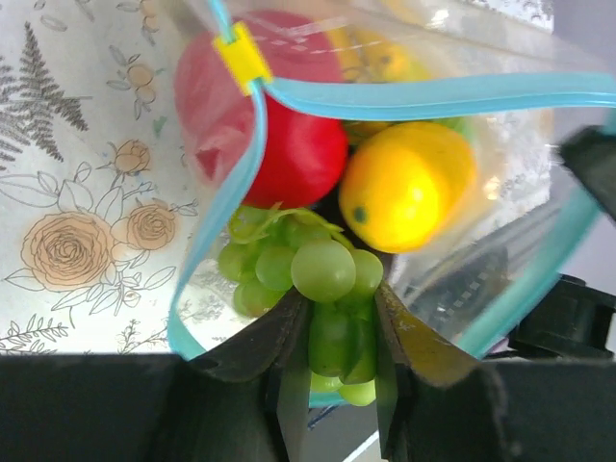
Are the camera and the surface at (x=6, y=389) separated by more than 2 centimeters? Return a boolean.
True
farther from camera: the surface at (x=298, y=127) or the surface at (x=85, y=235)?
The surface at (x=85, y=235) is deeper.
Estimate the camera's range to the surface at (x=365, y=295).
Somewhere near 12.3 centimeters.
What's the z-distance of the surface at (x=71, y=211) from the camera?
Estimated at 21.9 centimeters.
